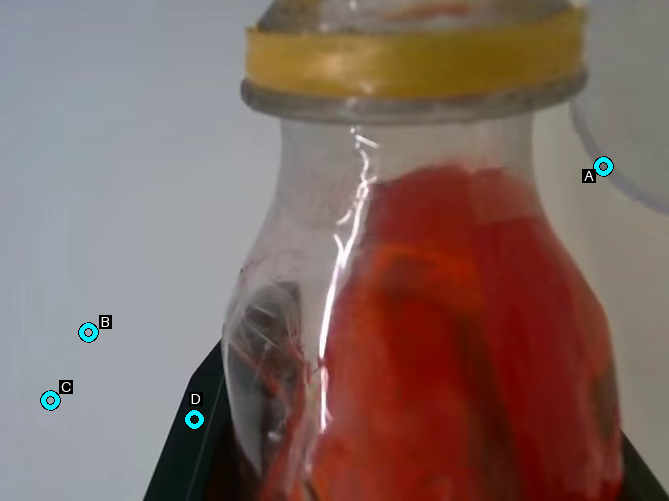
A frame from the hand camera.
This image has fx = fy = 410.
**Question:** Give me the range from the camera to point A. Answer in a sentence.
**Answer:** In this image, the depth of point A is roughly 25.4 cm.

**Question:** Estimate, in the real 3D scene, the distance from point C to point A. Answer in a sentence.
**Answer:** Going straight from point C to point A covers 38.0 cm.

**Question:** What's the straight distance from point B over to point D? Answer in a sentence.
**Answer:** As the crow flies, point B to point D is 24.9 cm.

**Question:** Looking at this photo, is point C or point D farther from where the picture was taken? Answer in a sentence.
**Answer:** Seen from the camera, of point C and point D the further one is point C.

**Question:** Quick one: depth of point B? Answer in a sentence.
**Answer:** The range from the camera to point B is 26.5 cm.

